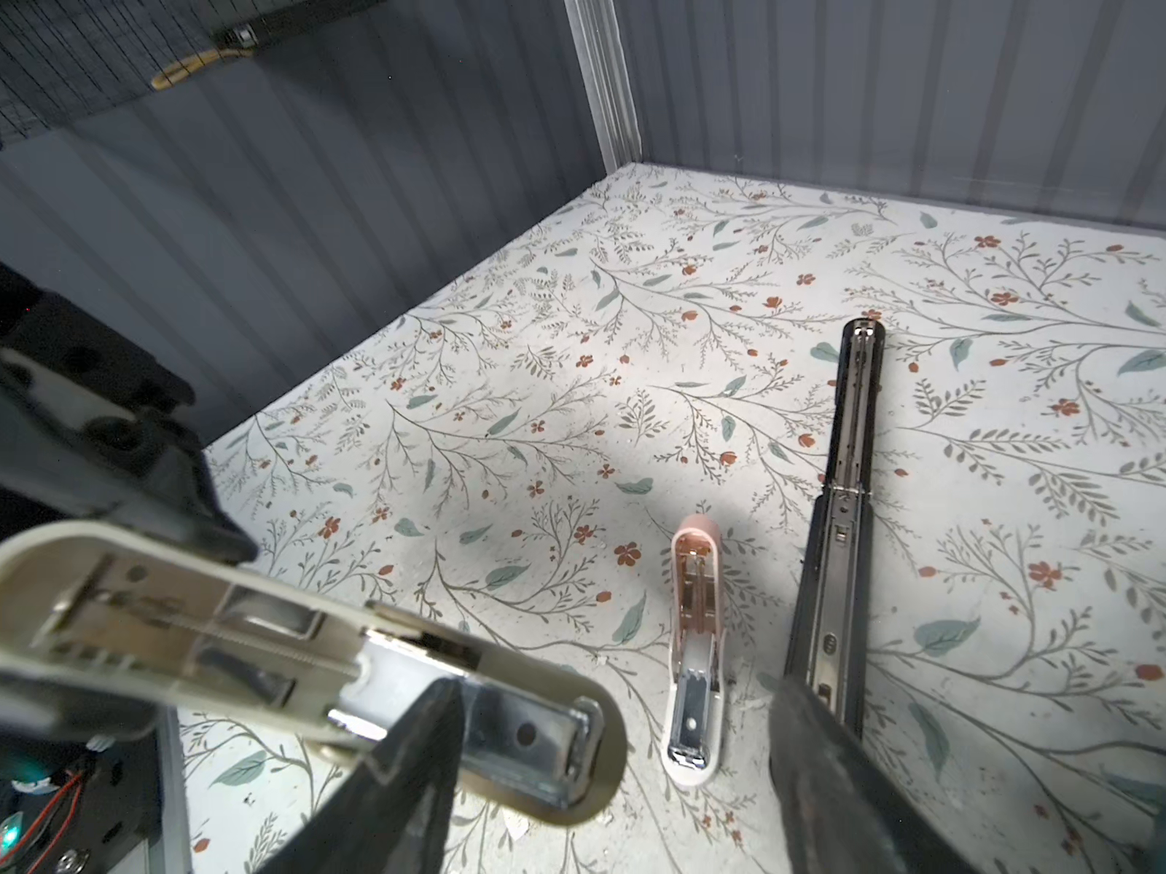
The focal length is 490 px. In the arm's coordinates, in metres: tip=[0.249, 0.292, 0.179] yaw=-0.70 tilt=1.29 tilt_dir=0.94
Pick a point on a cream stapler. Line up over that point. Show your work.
Cream stapler: pixel (247, 643)
Spot straight below the gripper: (628, 730)
Gap right in the picture ≈ -0.064 m
Gap up in the picture ≈ 0.008 m
Picture right, in the arm's axes = (cos(yaw), sin(yaw)) = (cos(-0.70), sin(-0.70)) = (0.765, -0.644)
Picture up, in the arm's axes = (-sin(yaw), cos(yaw)) = (0.644, 0.765)
Move = gap right × picture right + gap up × picture up = -0.064 × (0.765, -0.644) + 0.008 × (0.644, 0.765) = (-0.044, 0.047) m
Goal = tip + move = (0.249, 0.292) + (-0.044, 0.047) = (0.205, 0.339) m
Length of the move = √((-0.044)² + 0.047²) = 0.064 m
Lined up to begin with (within 0.02 m)? 0.064 ≥ 0.02, so no
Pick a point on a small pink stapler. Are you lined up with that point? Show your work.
Small pink stapler: pixel (693, 650)
Spot straight below the gripper: (628, 730)
Gap right in the picture ≈ 0.005 m
Gap up in the picture ≈ 0.071 m
Picture right, in the arm's axes = (cos(yaw), sin(yaw)) = (cos(-0.70), sin(-0.70)) = (0.765, -0.644)
Picture up, in the arm's axes = (-sin(yaw), cos(yaw)) = (0.644, 0.765)
Move = gap right × picture right + gap up × picture up = 0.005 × (0.765, -0.644) + 0.071 × (0.644, 0.765) = (0.050, 0.051) m
Goal = tip + move = (0.249, 0.292) + (0.050, 0.051) = (0.299, 0.343) m
Length of the move = √(0.050² + 0.051²) = 0.071 m
Lined up (within 0.02 m)? 0.071 ≥ 0.02, so no
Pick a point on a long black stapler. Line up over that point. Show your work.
Long black stapler: pixel (844, 492)
Spot straight below the gripper: (628, 730)
Gap right in the picture ≈ 0.098 m
Gap up in the picture ≈ 0.138 m
Picture right, in the arm's axes = (cos(yaw), sin(yaw)) = (cos(-0.70), sin(-0.70)) = (0.765, -0.644)
Picture up, in the arm's axes = (-sin(yaw), cos(yaw)) = (0.644, 0.765)
Move = gap right × picture right + gap up × picture up = 0.098 × (0.765, -0.644) + 0.138 × (0.644, 0.765) = (0.164, 0.042) m
Goal = tip + move = (0.249, 0.292) + (0.164, 0.042) = (0.413, 0.334) m
Length of the move = √(0.164² + 0.042²) = 0.169 m
Lined up to begin with (within 0.02 m)? 0.169 ≥ 0.02, so no
